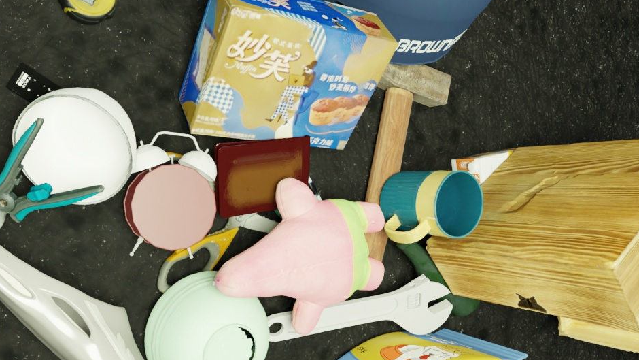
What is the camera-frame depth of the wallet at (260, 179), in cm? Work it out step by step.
Edge pixels: (216, 175), (309, 175)
Physical span parallel to the image plane ≈ 10.8 cm
Span in pixels = 309 − 216 = 93 px
Focal length ≈ 620 px
Distance from the camera = focal length × physical span ÷ span in pixels = 620 × 10.8 ÷ 93 = 72.0 cm
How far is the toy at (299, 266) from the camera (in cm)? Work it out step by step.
Edge pixels: (372, 203), (302, 335)
Physical span parallel to the image plane ≈ 17.4 cm
Span in pixels = √((372 − 302)² + (335 − 203)²) = 149 px
Distance from the camera = focal length × physical span ÷ span in pixels = 620 × 17.4 ÷ 149 = 72.4 cm
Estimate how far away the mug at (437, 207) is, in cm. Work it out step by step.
Edge pixels: (380, 207), (483, 207)
Physical span parallel to the image plane ≈ 13.0 cm
Span in pixels = 483 − 380 = 103 px
Distance from the camera = focal length × physical span ÷ span in pixels = 620 × 13.0 ÷ 103 = 78.3 cm
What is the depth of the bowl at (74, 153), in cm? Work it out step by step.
Edge pixels: (12, 143), (136, 143)
Physical span parallel to the image plane ≈ 12.4 cm
Span in pixels = 136 − 12 = 124 px
Distance from the camera = focal length × physical span ÷ span in pixels = 620 × 12.4 ÷ 124 = 62.0 cm
